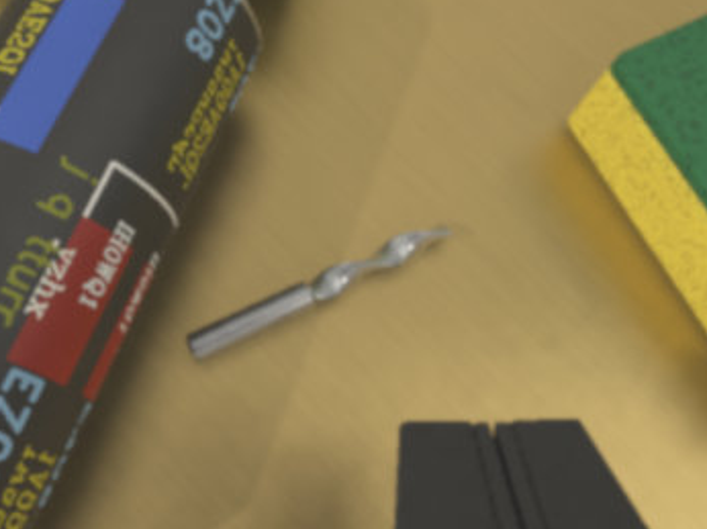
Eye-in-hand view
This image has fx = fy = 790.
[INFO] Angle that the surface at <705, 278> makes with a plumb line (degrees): 0°
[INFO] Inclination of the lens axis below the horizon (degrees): 72°
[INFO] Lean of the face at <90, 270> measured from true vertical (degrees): 39°
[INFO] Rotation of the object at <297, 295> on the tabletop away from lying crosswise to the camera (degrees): 28°
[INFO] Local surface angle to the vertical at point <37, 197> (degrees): 71°
